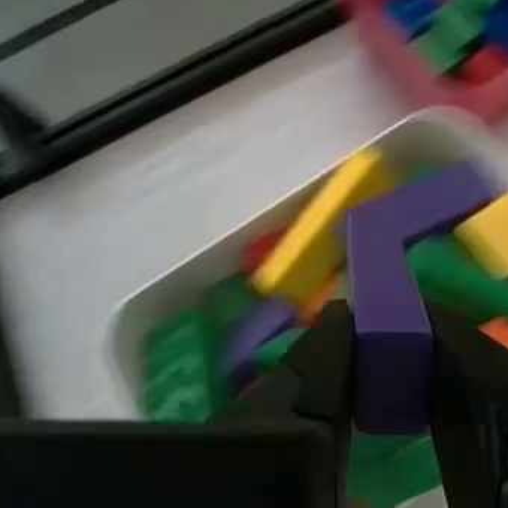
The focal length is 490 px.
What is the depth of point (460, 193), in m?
0.219
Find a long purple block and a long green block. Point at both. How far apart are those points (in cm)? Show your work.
Long purple block: pixel (271, 318), depth ~ 22.2 cm
Long green block: pixel (457, 284), depth ~ 18.7 cm
Gap across the image ~ 7.8 cm
Depth gap = 22.2 - 18.7 = 3.5 cm
Total distance = sqrt(gap across the image**2 + depth gap**2) = sqrt(7.8**2 + 3.5**2) = 8.5 cm
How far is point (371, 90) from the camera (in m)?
0.334
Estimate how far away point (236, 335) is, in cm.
22.7
